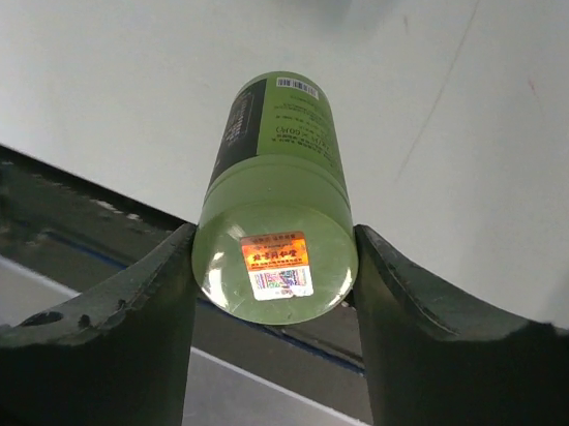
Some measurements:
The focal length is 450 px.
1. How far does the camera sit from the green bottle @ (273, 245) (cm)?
12 cm
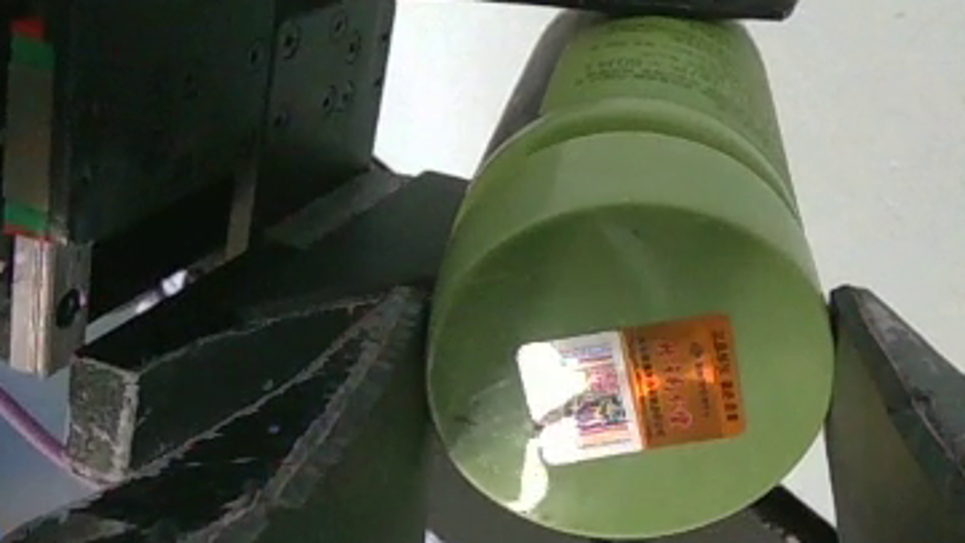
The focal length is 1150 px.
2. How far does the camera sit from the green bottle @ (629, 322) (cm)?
13 cm
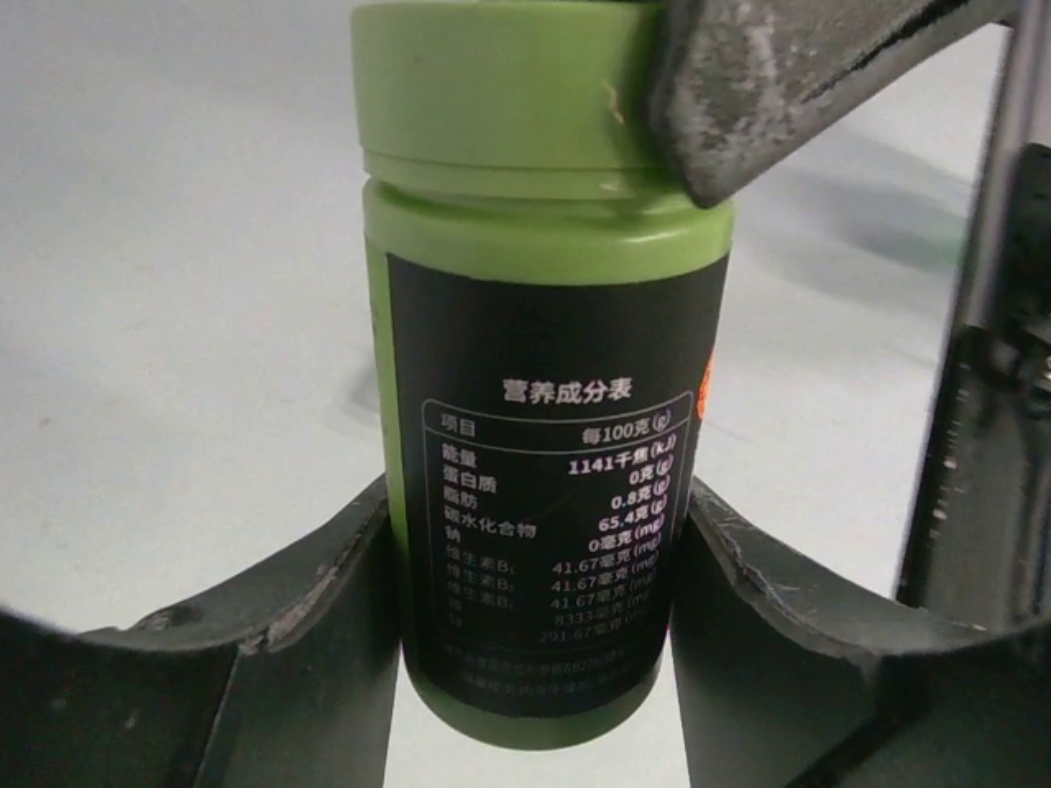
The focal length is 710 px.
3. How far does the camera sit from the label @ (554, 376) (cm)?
9 cm
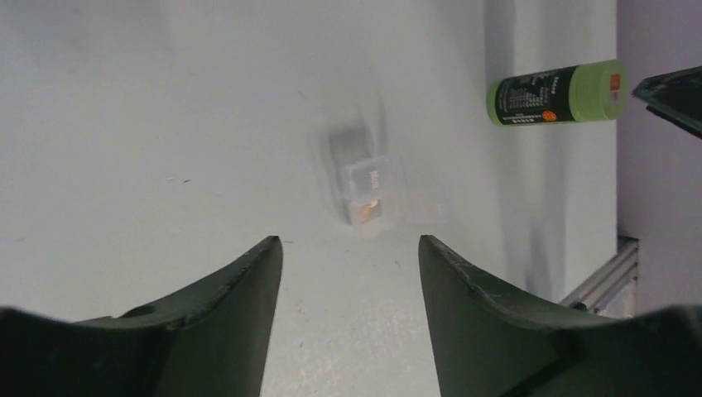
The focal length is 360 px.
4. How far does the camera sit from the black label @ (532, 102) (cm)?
33 cm
